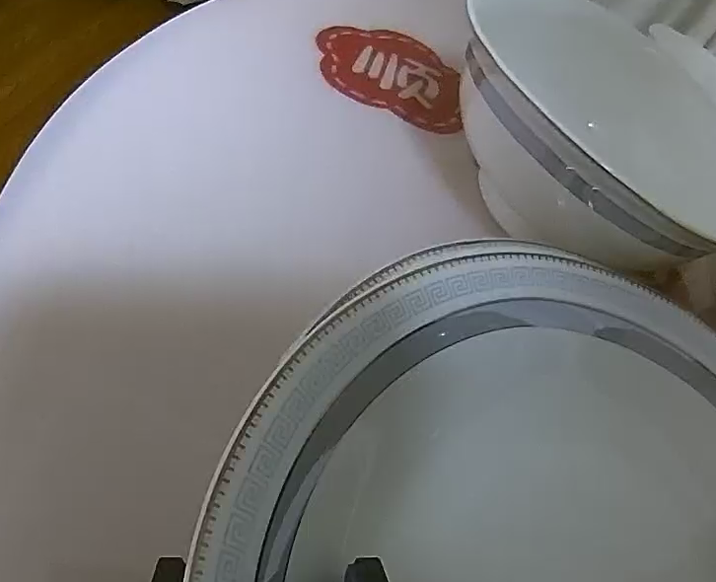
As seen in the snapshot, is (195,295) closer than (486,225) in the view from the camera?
Yes

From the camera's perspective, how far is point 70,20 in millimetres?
1375

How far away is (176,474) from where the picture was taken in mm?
145

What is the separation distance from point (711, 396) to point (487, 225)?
10.5 centimetres

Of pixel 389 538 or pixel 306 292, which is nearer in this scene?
pixel 389 538

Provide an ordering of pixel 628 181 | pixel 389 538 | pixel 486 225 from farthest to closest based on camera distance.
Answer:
pixel 486 225, pixel 628 181, pixel 389 538

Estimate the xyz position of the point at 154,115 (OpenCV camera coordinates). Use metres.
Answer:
(-0.070, -0.066, 0.211)

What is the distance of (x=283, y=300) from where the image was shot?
0.608 ft

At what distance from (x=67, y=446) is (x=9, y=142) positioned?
121.1cm

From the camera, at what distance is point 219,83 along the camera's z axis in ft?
0.762

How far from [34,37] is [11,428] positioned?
1511 millimetres

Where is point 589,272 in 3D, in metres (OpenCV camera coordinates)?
(0.068, -0.008, 0.175)

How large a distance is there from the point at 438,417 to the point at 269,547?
0.058 m

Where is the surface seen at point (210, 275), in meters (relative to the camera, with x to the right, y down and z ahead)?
(-0.043, -0.005, 0.181)

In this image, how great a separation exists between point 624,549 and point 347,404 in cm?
10.3

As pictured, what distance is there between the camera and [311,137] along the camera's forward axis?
0.756 ft

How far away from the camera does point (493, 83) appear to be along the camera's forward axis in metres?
0.185

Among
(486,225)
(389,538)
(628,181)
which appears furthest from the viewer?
(486,225)

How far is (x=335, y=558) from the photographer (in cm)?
11.9

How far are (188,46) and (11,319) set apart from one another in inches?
5.67

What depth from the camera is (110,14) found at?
143.0 cm

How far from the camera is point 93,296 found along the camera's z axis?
164mm
